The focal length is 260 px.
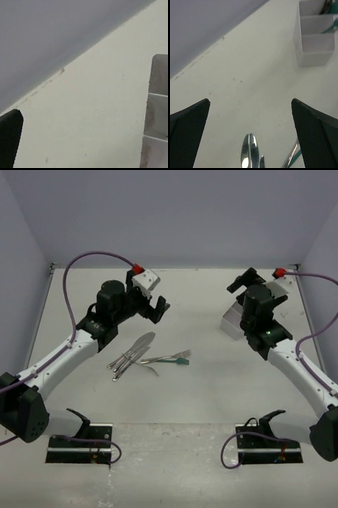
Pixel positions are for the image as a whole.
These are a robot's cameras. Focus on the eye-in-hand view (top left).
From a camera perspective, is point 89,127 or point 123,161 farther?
point 89,127

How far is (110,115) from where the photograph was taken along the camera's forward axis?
47.6cm

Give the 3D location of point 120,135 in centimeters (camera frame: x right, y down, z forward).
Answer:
(6.5, 8.9, 44.9)

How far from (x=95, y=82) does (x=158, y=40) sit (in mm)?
150

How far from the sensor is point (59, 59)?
0.620 m

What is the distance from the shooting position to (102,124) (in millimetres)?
477

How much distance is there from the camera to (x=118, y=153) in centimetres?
43.6

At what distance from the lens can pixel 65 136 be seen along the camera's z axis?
1.677 feet

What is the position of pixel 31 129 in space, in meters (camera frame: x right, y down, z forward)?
(-0.112, 0.098, 0.568)

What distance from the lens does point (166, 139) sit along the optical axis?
0.342 meters

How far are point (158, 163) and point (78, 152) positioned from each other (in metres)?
0.181

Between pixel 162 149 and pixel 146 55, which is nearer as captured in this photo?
pixel 162 149

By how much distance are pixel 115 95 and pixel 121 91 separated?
0.041 ft

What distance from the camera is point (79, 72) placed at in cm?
56.7

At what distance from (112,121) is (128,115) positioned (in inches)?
1.28

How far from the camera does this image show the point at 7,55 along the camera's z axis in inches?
22.65

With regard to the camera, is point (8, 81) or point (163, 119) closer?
point (163, 119)
